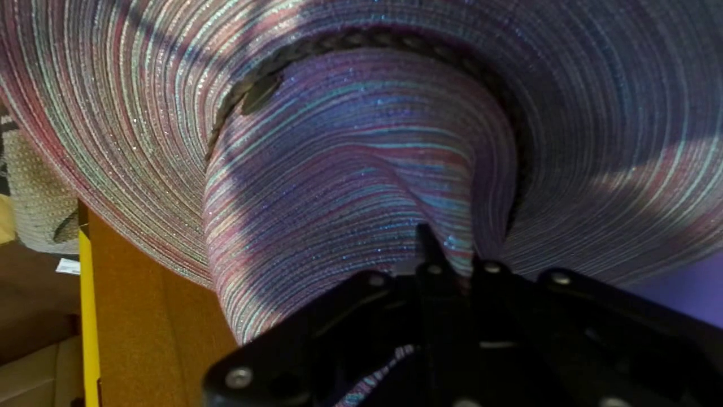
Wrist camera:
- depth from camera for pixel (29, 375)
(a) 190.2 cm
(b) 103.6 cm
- a
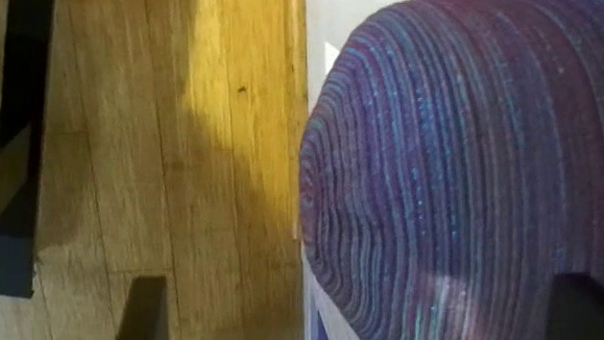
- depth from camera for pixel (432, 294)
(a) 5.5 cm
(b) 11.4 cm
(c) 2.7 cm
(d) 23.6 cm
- d
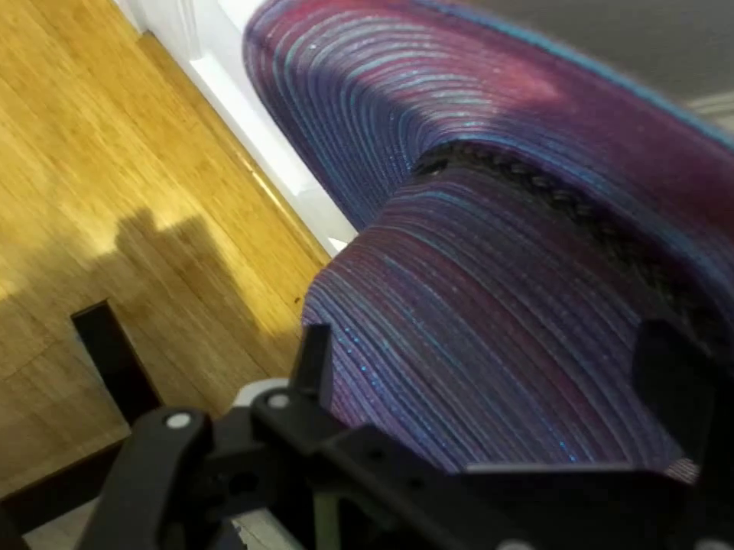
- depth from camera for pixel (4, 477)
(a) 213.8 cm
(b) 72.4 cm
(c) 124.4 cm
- c
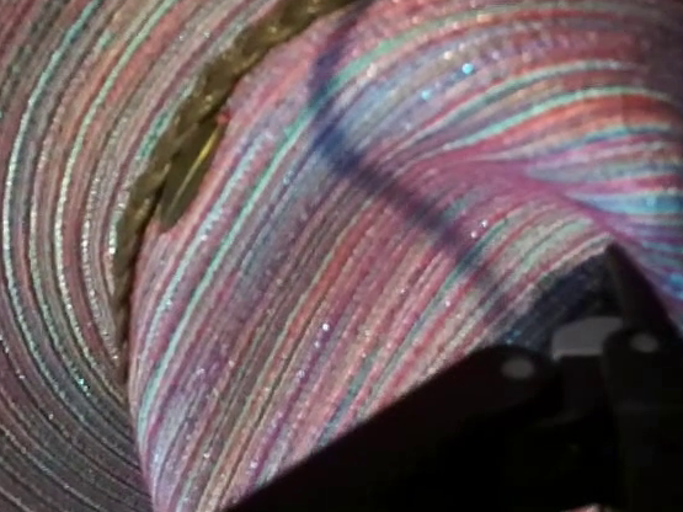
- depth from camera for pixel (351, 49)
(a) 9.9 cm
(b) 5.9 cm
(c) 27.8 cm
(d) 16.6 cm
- d
